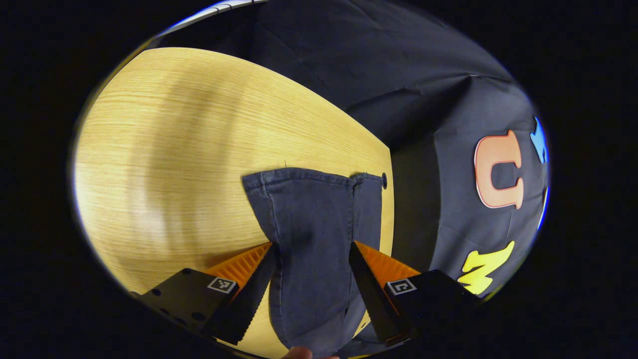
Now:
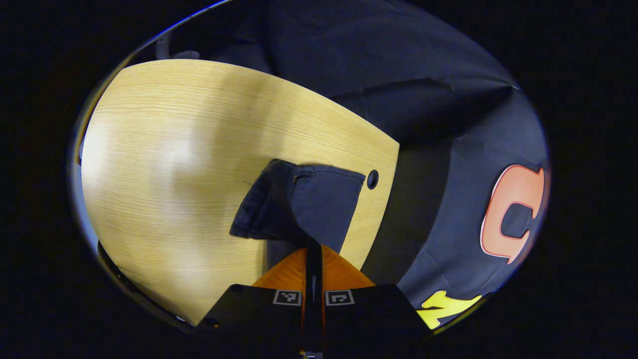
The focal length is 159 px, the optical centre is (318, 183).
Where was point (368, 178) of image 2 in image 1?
[382, 180]
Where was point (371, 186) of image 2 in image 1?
[384, 187]
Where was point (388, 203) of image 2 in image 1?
[395, 199]
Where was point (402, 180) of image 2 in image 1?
[402, 177]
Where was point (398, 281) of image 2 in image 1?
[432, 258]
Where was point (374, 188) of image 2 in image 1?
[386, 187]
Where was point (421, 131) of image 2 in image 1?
[404, 135]
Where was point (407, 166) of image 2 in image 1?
[402, 165]
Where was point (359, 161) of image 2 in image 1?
[376, 166]
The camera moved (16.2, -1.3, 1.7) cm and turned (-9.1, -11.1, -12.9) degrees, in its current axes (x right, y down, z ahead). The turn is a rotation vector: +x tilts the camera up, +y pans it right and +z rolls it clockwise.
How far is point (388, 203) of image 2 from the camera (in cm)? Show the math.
Match in image 1: (395, 199)
Lens distortion: too large to triangulate
Depth ≈ 51.5 cm
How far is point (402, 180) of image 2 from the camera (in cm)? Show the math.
Match in image 1: (402, 177)
Lens distortion: too large to triangulate
Depth ≈ 47.0 cm
